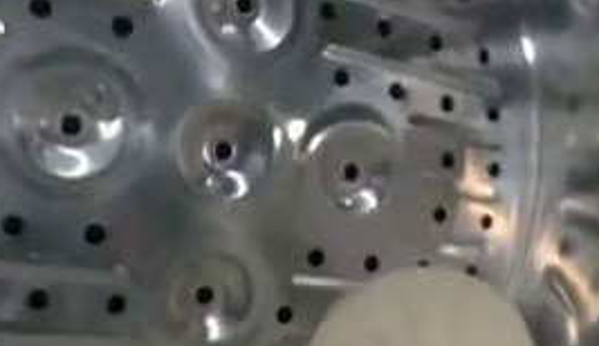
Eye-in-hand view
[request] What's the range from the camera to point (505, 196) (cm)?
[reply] 31.2 cm
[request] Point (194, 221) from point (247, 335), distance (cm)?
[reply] 4.8 cm
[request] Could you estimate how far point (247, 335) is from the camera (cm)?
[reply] 27.6 cm
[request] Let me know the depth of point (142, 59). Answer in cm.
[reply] 25.8 cm
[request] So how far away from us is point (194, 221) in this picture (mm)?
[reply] 265 mm
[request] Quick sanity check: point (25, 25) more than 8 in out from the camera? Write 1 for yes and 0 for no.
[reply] 1
